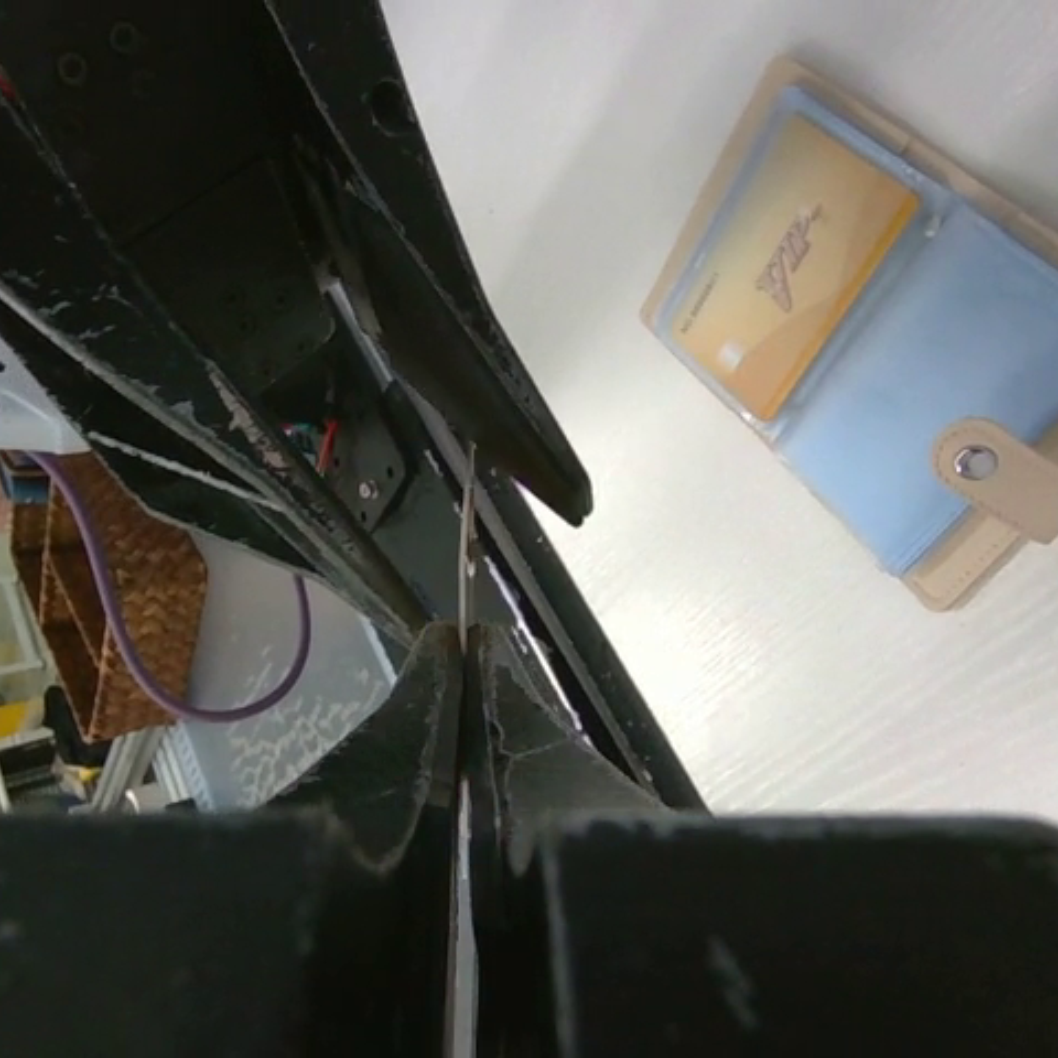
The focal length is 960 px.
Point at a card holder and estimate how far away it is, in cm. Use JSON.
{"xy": [995, 358], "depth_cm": 26.6}
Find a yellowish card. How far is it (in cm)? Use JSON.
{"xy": [825, 210], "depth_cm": 30.1}
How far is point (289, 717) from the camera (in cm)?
67.6
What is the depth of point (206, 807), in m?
0.84
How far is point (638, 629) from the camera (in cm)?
40.0
